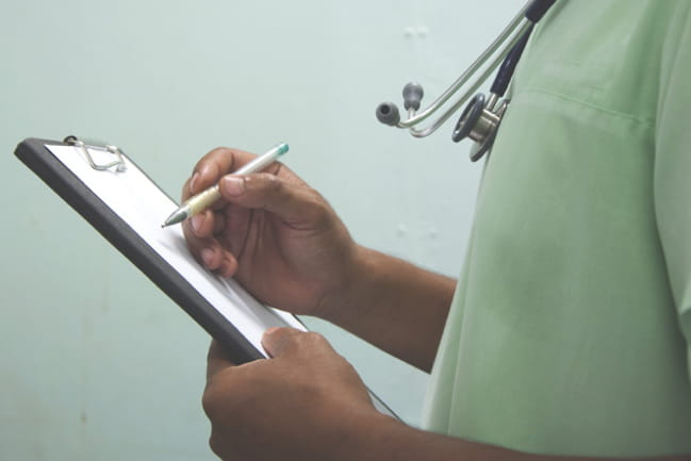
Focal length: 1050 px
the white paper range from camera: 83.1 cm
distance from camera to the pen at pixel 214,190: 88.5 cm
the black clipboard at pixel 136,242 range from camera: 74.8 cm
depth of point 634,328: 63.3 cm
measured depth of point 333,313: 101.7 cm
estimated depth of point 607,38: 65.2 cm
